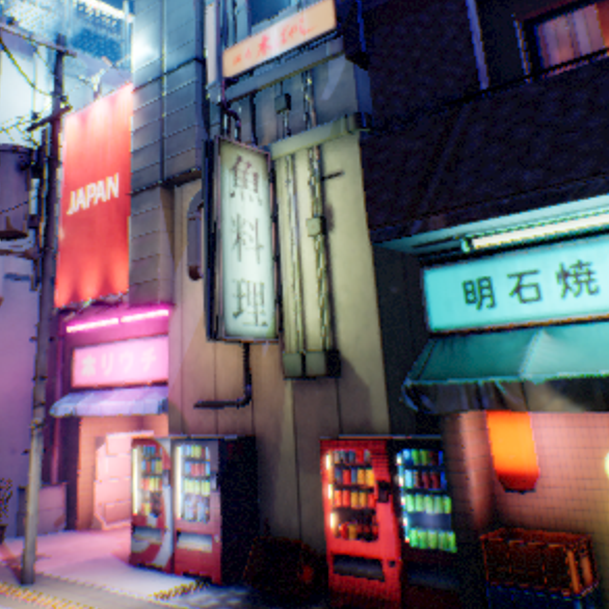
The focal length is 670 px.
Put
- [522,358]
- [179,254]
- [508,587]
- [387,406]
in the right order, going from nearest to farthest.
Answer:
1. [522,358]
2. [508,587]
3. [387,406]
4. [179,254]

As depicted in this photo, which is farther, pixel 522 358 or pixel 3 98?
pixel 3 98

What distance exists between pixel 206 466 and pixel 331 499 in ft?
8.45

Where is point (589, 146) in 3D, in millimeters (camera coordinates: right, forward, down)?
(2520, 5966, -1445)

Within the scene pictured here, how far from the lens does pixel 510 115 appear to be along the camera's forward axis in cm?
641

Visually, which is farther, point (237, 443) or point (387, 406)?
point (237, 443)

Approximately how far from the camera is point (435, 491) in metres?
9.81

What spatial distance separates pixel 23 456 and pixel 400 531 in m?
10.2

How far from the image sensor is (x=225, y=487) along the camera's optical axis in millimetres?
11384

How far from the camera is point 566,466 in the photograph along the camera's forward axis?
25.7 ft

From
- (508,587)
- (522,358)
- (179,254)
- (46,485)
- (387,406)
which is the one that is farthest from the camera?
(46,485)

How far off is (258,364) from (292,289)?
147 cm

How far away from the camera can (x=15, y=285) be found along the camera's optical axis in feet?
52.6

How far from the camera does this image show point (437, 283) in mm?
7971

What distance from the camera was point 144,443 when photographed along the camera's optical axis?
12.5 meters

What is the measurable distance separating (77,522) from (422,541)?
989cm

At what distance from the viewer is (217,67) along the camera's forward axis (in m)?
12.9

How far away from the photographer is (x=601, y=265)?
6.88m

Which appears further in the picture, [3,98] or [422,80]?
[3,98]

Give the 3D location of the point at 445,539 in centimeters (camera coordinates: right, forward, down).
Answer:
(167, 905, 273)

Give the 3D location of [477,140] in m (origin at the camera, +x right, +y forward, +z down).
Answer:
(1.72, 6.62, -1.68)

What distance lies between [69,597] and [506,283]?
7.86 m

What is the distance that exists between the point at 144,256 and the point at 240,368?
328 centimetres
